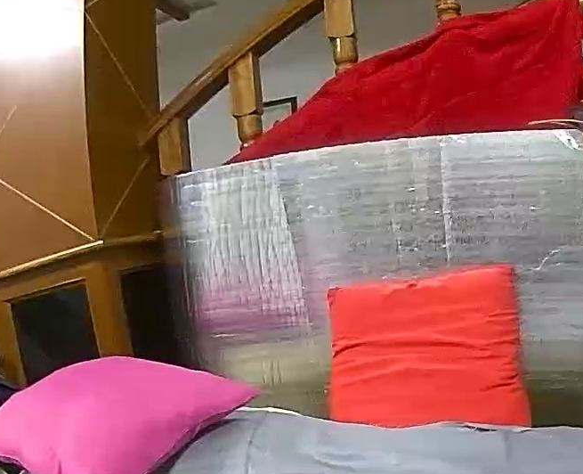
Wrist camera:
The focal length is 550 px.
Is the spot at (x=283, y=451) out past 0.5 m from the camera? Yes
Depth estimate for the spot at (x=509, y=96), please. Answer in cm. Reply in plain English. Measured from the camera, the spot at (x=509, y=96) is 111.0 cm away.
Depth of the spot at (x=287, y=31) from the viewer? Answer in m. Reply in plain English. In this image, the depth of the spot at (x=287, y=31) is roughly 1.349 m.
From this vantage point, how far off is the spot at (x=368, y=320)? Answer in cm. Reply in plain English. Measured from the camera, the spot at (x=368, y=320) is 114.4 cm away.
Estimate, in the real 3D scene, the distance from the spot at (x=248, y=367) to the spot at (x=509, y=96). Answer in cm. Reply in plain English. Between the spot at (x=248, y=367) and the spot at (x=509, y=96), the distance is 88.0 cm.
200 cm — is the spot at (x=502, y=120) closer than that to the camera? Yes
